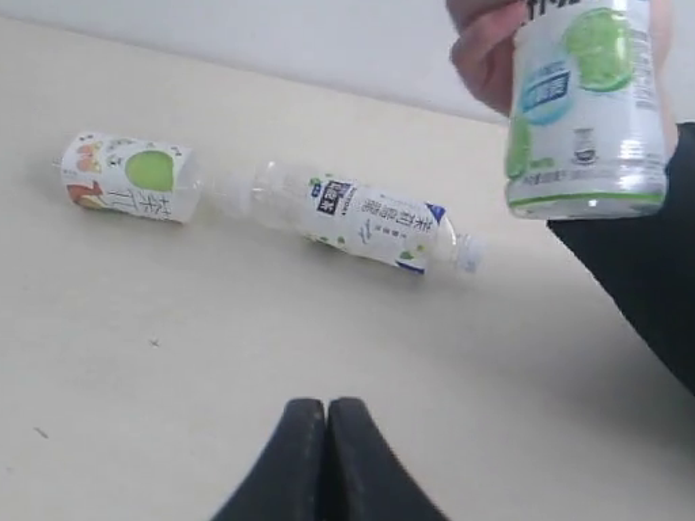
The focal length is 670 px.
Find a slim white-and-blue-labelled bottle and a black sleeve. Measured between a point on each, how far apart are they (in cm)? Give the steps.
Slim white-and-blue-labelled bottle: at (371, 223), depth: about 56.5 cm
Black sleeve: at (679, 267), depth: about 37.6 cm
Difference in the image plane: about 16.1 cm
Depth difference = 56.5 - 37.6 = 18.9 cm
Total distance = sqrt(difference in the image plane^2 + depth difference^2) = sqrt(16.1^2 + 18.9^2) = 24.8 cm
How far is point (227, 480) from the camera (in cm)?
47.5
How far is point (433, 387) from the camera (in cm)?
52.1
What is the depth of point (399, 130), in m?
0.727
